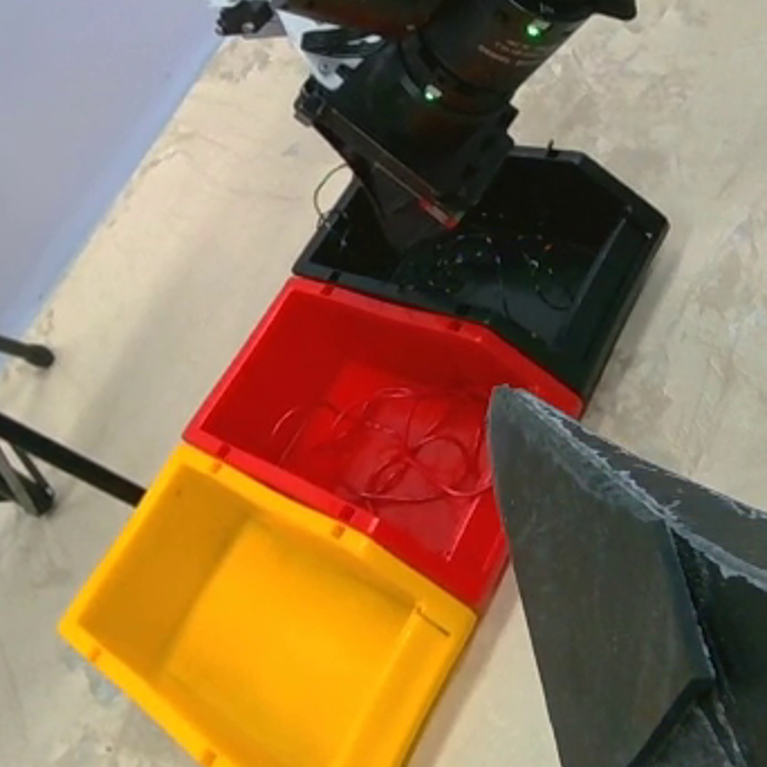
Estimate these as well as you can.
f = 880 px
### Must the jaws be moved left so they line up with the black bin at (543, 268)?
no

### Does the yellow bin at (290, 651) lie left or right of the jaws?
With respect to the fingers, the yellow bin at (290, 651) is located on the right.

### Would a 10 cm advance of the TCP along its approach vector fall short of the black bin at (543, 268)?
yes

